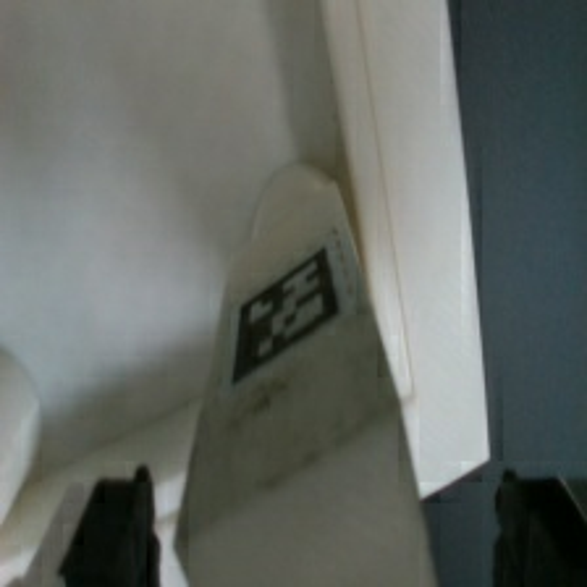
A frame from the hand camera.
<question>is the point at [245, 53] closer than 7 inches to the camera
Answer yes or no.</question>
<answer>yes</answer>
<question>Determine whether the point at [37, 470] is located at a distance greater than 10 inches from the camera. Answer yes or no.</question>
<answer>no</answer>
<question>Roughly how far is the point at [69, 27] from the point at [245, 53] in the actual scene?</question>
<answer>2.0 inches</answer>
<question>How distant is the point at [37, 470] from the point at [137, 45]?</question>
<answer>3.8 inches</answer>
